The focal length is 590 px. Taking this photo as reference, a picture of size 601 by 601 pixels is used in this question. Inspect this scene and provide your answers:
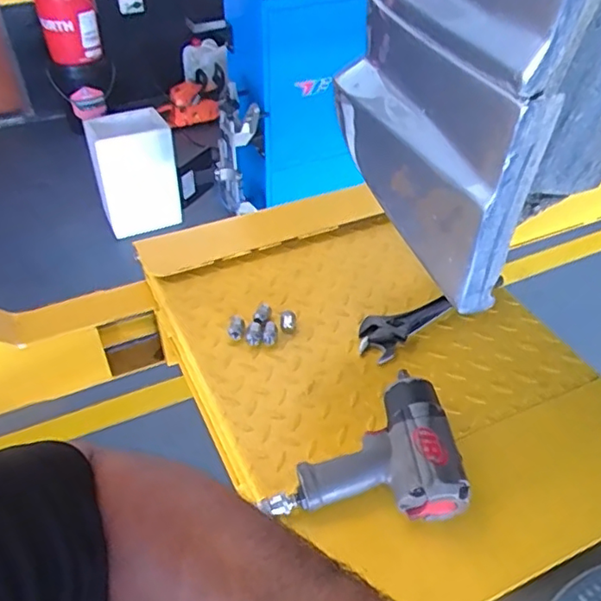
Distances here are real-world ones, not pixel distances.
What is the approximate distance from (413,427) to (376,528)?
11.4 centimetres

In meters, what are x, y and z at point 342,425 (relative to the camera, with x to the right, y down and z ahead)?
(0.052, 0.155, 0.722)

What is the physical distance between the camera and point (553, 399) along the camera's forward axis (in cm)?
76.8

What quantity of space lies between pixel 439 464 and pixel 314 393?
0.670 ft

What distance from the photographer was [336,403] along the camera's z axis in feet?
2.450

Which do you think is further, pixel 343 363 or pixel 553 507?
pixel 343 363

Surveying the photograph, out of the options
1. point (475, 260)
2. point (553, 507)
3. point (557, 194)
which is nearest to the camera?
point (475, 260)

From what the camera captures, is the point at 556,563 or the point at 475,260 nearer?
the point at 475,260

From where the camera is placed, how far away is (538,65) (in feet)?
1.117

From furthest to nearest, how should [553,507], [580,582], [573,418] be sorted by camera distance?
[573,418], [553,507], [580,582]

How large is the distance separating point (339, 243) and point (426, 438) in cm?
44.9

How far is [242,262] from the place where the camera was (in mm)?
950

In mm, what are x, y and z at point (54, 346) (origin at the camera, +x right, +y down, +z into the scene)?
(-390, 74, 924)

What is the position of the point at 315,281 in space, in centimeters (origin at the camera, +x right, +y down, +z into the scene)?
(2.4, -3.0, 93.0)

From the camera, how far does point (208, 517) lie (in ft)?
1.029

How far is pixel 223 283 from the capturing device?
0.908m

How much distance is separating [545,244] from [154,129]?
5.706ft

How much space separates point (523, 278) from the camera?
2.399m

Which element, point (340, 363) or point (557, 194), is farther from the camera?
point (340, 363)

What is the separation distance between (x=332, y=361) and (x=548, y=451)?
289mm

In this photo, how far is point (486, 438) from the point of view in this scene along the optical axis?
2.358 feet

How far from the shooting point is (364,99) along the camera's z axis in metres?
0.670

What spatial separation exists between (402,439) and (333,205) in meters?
0.530
